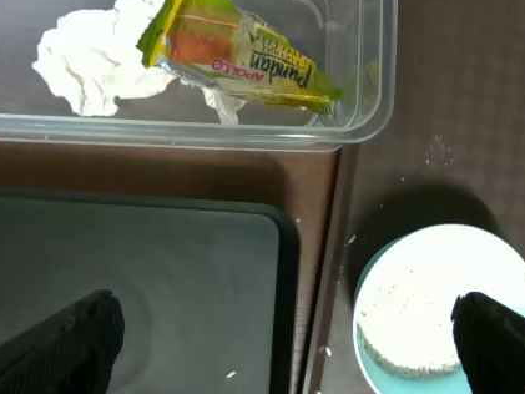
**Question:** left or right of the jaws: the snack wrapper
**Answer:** left

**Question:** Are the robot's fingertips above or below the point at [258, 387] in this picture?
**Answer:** above

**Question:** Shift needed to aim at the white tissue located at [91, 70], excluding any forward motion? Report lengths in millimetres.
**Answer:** left 118 mm, then up 19 mm

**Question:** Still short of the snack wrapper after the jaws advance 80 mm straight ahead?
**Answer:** yep

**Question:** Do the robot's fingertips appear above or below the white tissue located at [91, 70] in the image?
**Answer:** below

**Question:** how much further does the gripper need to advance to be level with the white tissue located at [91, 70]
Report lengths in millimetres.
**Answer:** around 174 mm

